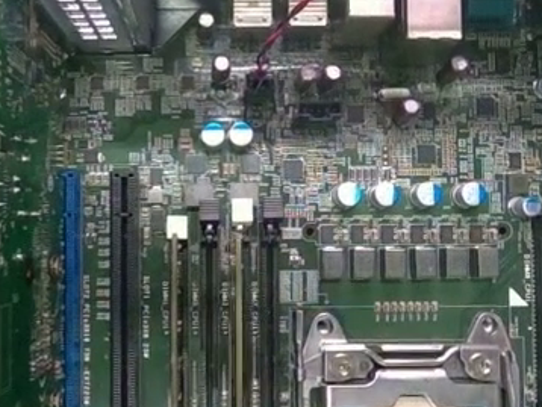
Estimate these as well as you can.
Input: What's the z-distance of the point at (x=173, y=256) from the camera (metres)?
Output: About 0.189 metres from the camera.
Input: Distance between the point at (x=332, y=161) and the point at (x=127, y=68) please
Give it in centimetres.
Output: Around 7.8 centimetres.
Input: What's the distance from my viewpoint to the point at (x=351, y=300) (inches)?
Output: About 8.2 inches.
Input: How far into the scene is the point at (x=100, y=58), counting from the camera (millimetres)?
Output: That's 206 millimetres.
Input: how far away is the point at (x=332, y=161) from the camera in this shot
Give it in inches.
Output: Depth: 8.3 inches.
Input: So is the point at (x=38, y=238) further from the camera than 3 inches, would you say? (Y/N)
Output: Y.
